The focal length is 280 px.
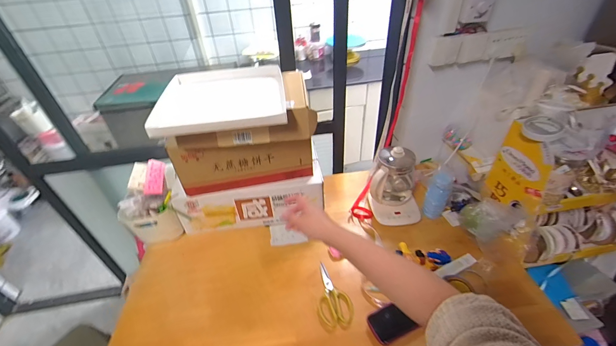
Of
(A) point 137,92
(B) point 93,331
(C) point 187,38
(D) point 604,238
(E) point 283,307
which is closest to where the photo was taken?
(E) point 283,307

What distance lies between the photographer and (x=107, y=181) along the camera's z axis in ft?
3.897

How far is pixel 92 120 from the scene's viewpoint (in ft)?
6.773

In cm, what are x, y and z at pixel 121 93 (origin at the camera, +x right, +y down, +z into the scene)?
(-116.0, -49.4, 175.6)

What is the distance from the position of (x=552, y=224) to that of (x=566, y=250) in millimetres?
96

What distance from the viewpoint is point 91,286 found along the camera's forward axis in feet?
5.556

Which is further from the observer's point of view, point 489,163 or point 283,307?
point 489,163

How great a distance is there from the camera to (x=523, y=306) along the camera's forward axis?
30.57 inches

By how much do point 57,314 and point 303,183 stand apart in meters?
1.632

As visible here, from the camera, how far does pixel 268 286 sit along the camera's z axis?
833 millimetres

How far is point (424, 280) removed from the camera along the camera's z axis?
1.404ft

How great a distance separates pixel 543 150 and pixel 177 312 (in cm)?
109.8

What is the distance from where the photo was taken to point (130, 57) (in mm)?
2008

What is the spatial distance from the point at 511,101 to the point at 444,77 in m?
0.232

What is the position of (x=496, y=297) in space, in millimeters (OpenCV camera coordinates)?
(538, 355, 806)

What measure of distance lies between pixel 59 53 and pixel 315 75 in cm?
179.1

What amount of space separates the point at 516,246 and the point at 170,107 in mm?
1051

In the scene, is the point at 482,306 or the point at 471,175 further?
the point at 471,175

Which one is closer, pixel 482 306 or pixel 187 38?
pixel 482 306

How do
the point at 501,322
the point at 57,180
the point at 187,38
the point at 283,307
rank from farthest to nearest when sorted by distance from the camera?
1. the point at 187,38
2. the point at 57,180
3. the point at 283,307
4. the point at 501,322

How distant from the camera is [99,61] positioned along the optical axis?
2021mm

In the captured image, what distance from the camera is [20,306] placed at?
1578 mm

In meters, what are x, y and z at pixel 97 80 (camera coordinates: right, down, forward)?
(-1.557, -0.688, 2.097)
